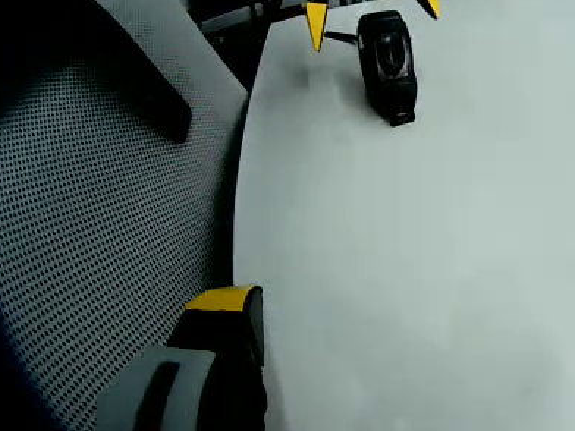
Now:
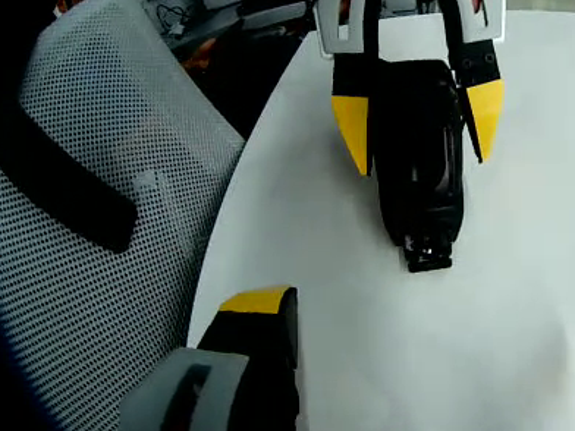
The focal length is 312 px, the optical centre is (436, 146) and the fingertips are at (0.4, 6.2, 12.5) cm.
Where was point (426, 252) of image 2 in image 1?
[400, 115]
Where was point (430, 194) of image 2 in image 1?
[396, 79]
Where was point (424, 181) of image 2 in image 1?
[389, 71]
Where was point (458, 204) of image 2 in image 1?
[414, 81]
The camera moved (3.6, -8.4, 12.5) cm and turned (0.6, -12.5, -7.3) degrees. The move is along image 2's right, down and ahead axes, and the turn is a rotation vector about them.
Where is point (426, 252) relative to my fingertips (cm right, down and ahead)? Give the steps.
Match in image 1: (400, 115)
Lens distortion: small
With the camera's turn undone = (400, 115) rotated by (-0.6, 12.5, 7.3) degrees = (472, 118)
Disparity in y = 118 - 252 = -134 px
Pixels from centre = 118 - 146 = -28 px
Depth = (focal length * move down - pixels from centre * move ahead) / disparity = (312 * (-8.4) - (-28) * 12.5) / (-134) = (-2620.8 - (-350)) / (-134) = -2270.8 / (-134) = 16.9 cm
Right of the camera ~ -0.5 cm
Down from the camera ~ 6.0 cm
Offset = (right, down, depth) - fingertips = (-0.5, 6.0, 16.9) - (0.4, 6.2, 12.5) = (-0.9, -0.2, 4.4) cm
Is that point where the fingertips would close? no
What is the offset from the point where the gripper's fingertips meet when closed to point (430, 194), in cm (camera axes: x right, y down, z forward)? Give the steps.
Match in image 1: (396, 79)
Lens distortion: small
With the camera's turn undone = (396, 79) rotated by (-0.6, 12.5, 7.3) degrees = (473, 82)
Disparity in y = 82 - 194 = -112 px
Pixels from centre = 82 - 146 = -64 px
Depth = (focal length * move down - pixels from centre * move ahead) / disparity = (312 * (-8.4) - (-64) * 12.5) / (-112) = (-2620.8 - (-800)) / (-112) = -1820.8 / (-112) = 16.3 cm
Right of the camera = (x - centre x) * depth / focal length = (430 - 436) * 16.3 / 312 = -0.3 cm
Down from the camera = (y - centre y) * depth / focal length = (194 - 146) * 16.3 / 312 = 2.5 cm
Offset = (right, down, depth) - fingertips = (-0.3, 2.5, 16.3) - (0.4, 6.2, 12.5) = (-0.7, -3.7, 3.8) cm
Is that point where the fingertips would close? no
